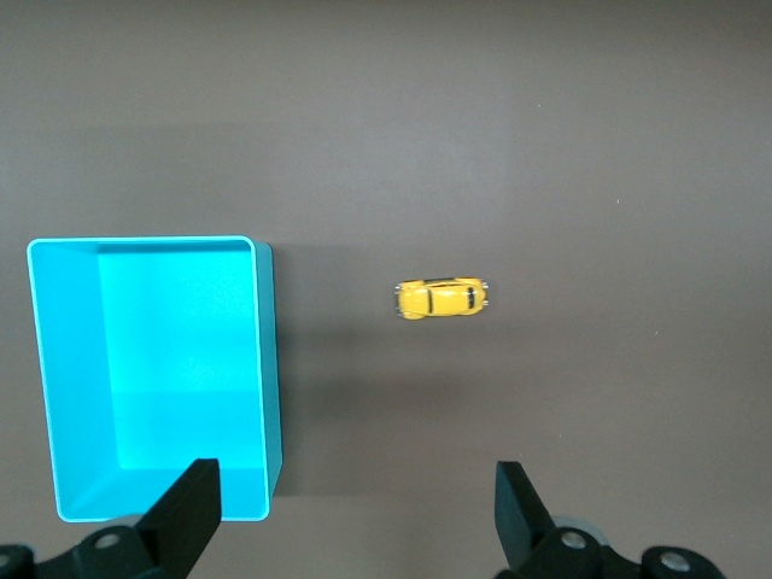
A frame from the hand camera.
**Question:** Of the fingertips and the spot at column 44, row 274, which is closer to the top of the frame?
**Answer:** The spot at column 44, row 274 is nearer the top of the frame than the fingertips.

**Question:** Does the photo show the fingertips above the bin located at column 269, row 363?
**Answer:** No.

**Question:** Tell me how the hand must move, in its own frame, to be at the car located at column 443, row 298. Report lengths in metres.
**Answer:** The car located at column 443, row 298 is 0.073 meters right, 0.023 meters up and 0.397 meters forward.

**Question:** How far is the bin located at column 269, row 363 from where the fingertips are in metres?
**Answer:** About 0.415 meters straight-line.

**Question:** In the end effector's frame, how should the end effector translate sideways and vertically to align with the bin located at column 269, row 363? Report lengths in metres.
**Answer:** The sideways and vertical offset from the gripper's axis to the bin located at column 269, row 363 is 0.134 meters left and 0.054 meters down.

